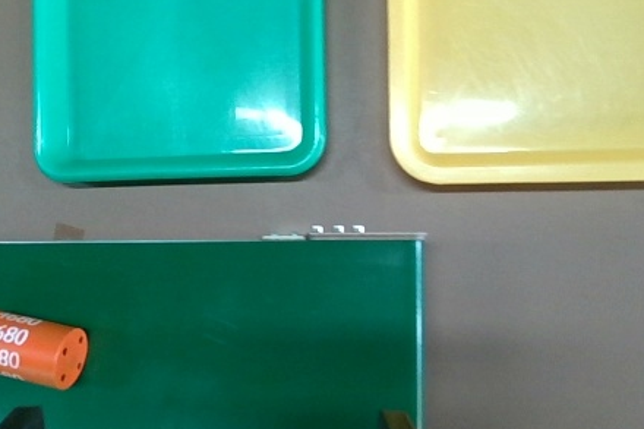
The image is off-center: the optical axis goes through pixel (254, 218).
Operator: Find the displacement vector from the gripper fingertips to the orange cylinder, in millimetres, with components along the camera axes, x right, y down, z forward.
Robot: -150, 34, 244
